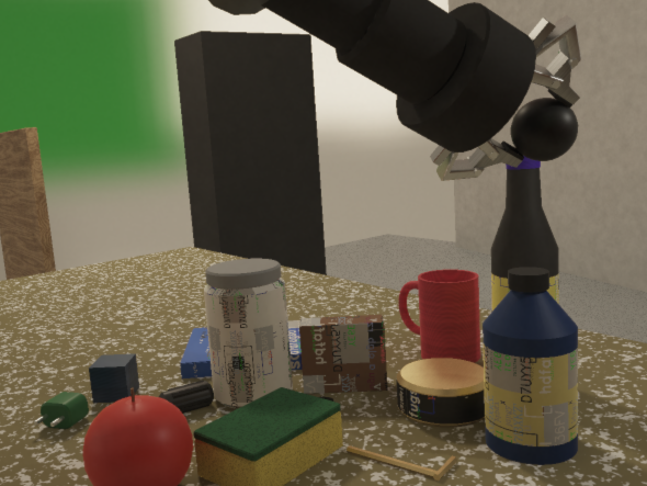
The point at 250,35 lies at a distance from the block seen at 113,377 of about 190.9 centimetres.
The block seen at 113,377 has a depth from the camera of 65.7 centimetres.
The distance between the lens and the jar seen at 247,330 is 60.8 centimetres.
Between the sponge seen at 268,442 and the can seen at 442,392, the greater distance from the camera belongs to the can.
